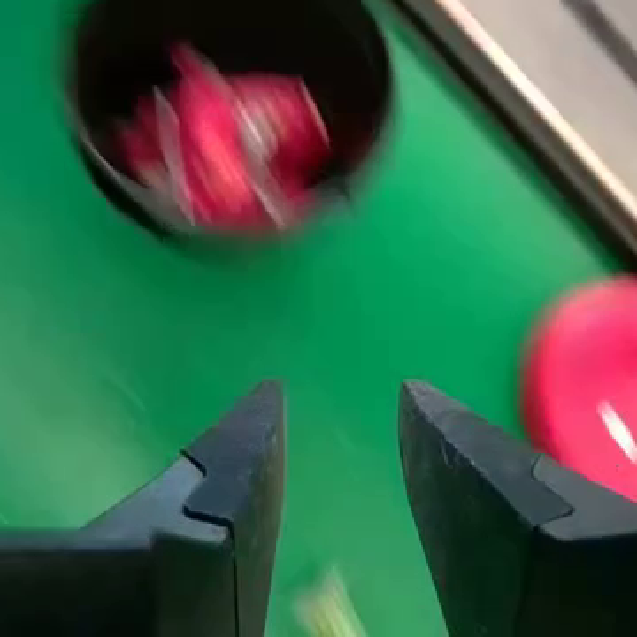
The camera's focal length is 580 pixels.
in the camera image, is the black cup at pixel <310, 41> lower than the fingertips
No.
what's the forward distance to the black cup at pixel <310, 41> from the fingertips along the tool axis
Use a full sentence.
In the pointing direction, the distance still to close between the jaws and the black cup at pixel <310, 41> is 24.3cm.
